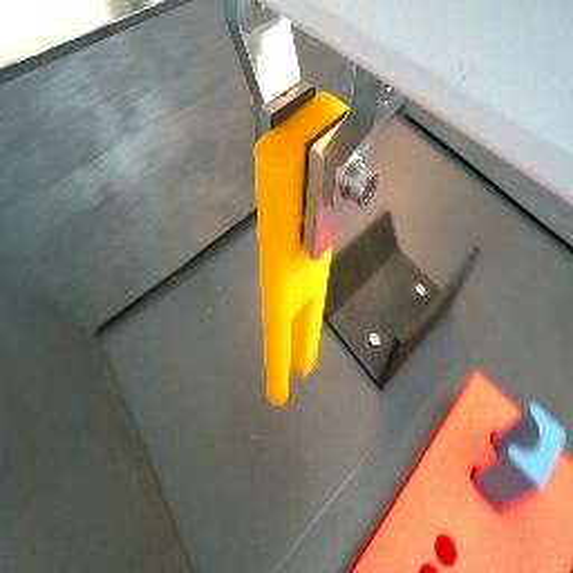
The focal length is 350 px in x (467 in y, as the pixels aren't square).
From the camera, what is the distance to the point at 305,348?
22.3 cm

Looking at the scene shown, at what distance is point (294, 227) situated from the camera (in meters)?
0.143

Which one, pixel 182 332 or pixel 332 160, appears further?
pixel 182 332

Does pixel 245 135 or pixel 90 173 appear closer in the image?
pixel 90 173

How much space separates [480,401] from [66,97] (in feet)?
1.485

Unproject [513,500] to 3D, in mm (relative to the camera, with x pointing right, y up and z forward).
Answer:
(161, -109, 239)

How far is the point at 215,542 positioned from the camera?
0.291 metres

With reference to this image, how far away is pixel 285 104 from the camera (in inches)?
4.87

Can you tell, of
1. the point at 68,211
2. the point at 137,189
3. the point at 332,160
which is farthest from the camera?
the point at 137,189

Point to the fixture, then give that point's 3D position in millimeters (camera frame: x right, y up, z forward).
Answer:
(392, 298), at (126, -8, 391)

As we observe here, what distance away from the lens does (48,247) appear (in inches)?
13.87

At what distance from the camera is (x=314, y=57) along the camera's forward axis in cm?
47.7

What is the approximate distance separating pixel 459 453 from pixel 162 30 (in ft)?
1.443

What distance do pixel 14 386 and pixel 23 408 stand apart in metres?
0.018

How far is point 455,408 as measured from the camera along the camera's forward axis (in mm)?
290

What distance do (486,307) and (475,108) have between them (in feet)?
1.272

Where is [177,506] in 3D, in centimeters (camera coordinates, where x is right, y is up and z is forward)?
(-8.9, -14.3, 30.4)

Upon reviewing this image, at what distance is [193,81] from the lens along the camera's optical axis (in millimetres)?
411
